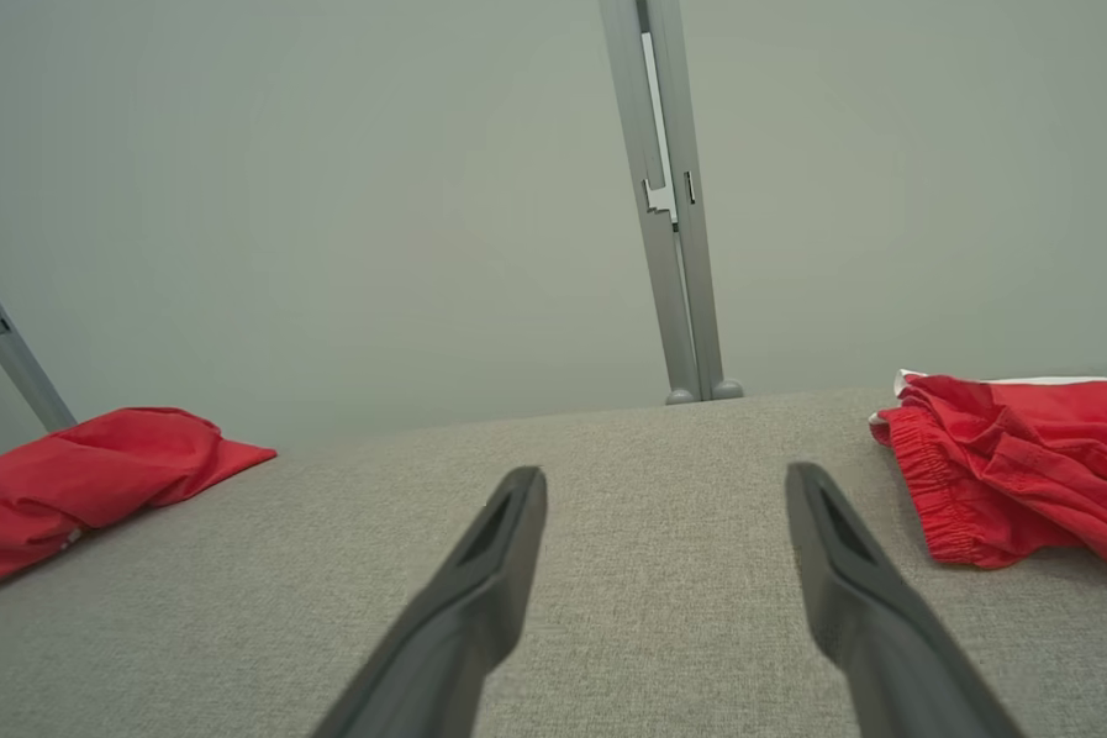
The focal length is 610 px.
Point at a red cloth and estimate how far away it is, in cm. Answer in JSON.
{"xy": [136, 459], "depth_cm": 43.2}
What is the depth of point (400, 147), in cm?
62.5
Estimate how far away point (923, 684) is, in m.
0.068
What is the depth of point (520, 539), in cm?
9.2
